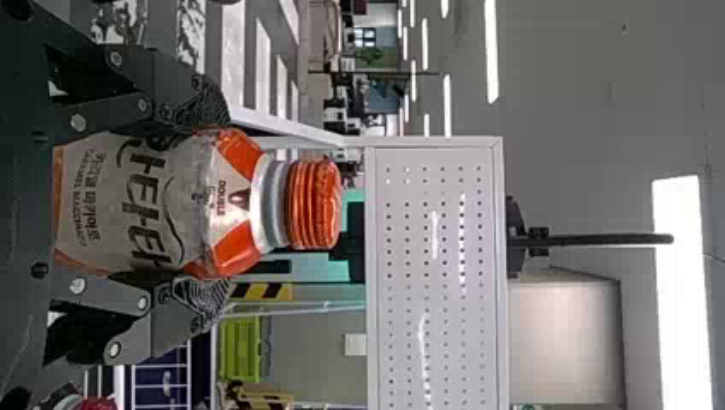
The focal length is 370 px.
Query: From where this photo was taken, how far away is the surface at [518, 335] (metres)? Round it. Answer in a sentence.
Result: The distance between the lens and the surface at [518, 335] is 2.1 m.
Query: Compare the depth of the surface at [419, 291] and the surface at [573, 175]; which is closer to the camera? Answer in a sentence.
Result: Looking at the surface at [419, 291] and the surface at [573, 175], what sits nearer the lens is the surface at [419, 291].
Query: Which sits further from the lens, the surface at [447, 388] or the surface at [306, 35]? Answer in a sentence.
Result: Between the surface at [306, 35] and the surface at [447, 388], the one lying at greater depth is the surface at [306, 35].
